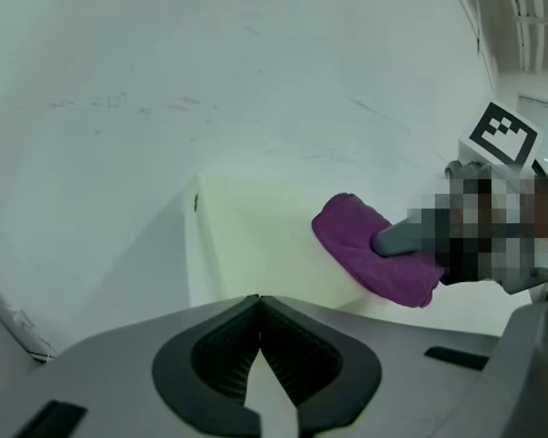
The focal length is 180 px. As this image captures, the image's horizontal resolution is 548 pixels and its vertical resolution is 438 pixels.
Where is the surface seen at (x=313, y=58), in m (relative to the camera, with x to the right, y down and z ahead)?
(0.097, -0.365, 0.337)

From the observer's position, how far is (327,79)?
374 mm

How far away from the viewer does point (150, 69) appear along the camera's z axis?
0.23 meters

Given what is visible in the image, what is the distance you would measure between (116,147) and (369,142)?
652mm

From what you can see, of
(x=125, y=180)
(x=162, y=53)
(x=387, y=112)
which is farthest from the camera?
(x=387, y=112)

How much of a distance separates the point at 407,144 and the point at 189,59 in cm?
77.1

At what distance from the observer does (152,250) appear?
1.229 ft

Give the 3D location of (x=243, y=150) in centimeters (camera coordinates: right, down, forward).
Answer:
(-6.3, -14.6, 37.3)

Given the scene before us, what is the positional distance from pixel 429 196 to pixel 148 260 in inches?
53.02

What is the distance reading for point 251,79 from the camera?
12.21 inches

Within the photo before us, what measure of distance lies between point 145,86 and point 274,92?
25.2cm

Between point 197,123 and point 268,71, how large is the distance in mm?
182

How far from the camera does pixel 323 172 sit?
0.49m

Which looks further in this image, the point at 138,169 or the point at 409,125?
the point at 409,125

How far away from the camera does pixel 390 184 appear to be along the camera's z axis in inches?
26.25

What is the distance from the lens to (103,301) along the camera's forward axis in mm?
360

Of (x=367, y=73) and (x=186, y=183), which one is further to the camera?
(x=367, y=73)

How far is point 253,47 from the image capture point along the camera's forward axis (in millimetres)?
281

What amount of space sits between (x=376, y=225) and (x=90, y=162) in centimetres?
47.1

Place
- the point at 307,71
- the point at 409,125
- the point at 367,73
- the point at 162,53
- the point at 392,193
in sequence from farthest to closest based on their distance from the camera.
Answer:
the point at 392,193 → the point at 409,125 → the point at 367,73 → the point at 307,71 → the point at 162,53

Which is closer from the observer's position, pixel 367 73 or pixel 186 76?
pixel 186 76

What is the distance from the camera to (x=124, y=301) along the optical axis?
15.28 inches

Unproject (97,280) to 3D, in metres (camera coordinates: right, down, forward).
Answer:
(-0.427, 0.157, 0.334)
